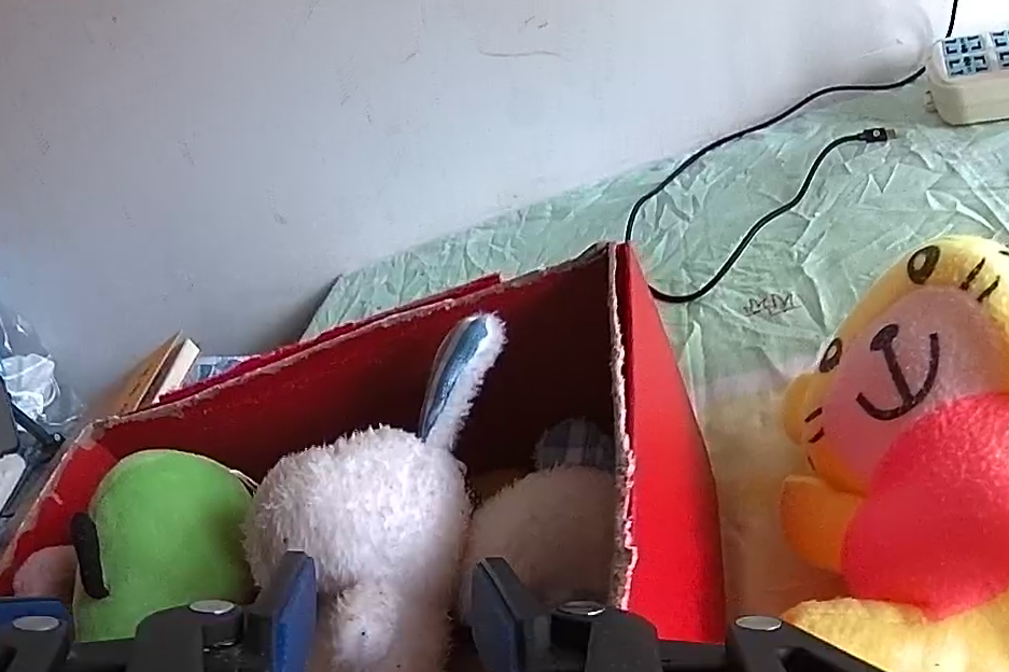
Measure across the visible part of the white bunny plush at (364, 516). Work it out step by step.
Actual span ≈ 6.7 cm
Opposite edges: (255, 497), (465, 535)
Apparent span = √((465 - 255)² + (535 - 497)²) = 213 px
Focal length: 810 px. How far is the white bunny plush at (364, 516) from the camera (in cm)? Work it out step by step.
Distance = focal length · actual span / apparent span = 810 · 6.7 / 213 = 25.5 cm
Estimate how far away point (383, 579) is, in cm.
22.8
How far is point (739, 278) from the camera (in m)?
0.450
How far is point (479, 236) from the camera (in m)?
0.686
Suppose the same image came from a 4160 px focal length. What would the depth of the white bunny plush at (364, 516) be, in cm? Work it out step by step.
Distance = focal length · actual span / apparent span = 4160 · 6.7 / 213 = 130.9 cm
